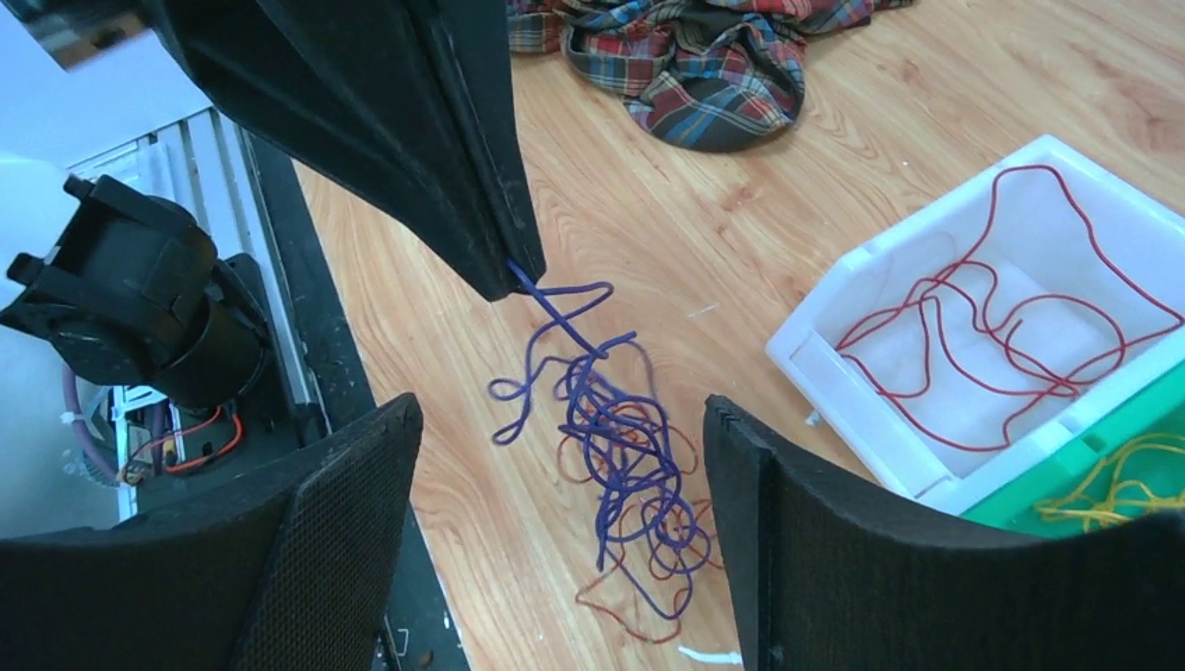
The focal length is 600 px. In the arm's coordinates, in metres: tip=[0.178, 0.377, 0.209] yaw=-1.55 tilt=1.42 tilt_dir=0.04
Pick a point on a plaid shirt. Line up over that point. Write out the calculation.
Plaid shirt: at (698, 59)
Going straight down, the gripper lands at: (624, 564)
Offset right in the image: about 0.071 m
Offset up in the image: about 0.357 m
Image right, in the arm's axes = (cos(yaw), sin(yaw)) = (cos(-1.55), sin(-1.55)) = (0.021, -1.000)
Image up, in the arm's axes = (-sin(yaw), cos(yaw)) = (1.000, 0.021)
Move = offset right * image right + offset up * image up = 0.071 * (0.021, -1.000) + 0.357 * (1.000, 0.021) = (0.358, -0.064) m
New position = tip + move = (0.178, 0.377) + (0.358, -0.064) = (0.536, 0.313) m
Distance to move = sqrt(0.358^2 + (-0.064)^2) = 0.364 m
Lined up before moving (within 0.02 m)? 0.364 >= 0.02, so no
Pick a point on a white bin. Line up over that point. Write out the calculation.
White bin: at (1038, 252)
Going straight down, the gripper lands at: (624, 564)
Offset right in the image: about 0.251 m
Offset up in the image: about 0.162 m
Image right, in the arm's axes = (cos(yaw), sin(yaw)) = (cos(-1.55), sin(-1.55)) = (0.021, -1.000)
Image up, in the arm's axes = (-sin(yaw), cos(yaw)) = (1.000, 0.021)
Move = offset right * image right + offset up * image up = 0.251 * (0.021, -1.000) + 0.162 * (1.000, 0.021) = (0.167, -0.248) m
New position = tip + move = (0.178, 0.377) + (0.167, -0.248) = (0.345, 0.129) m
Distance to move = sqrt(0.167^2 + (-0.248)^2) = 0.299 m
Lined up before moving (within 0.02 m)? 0.299 >= 0.02, so no
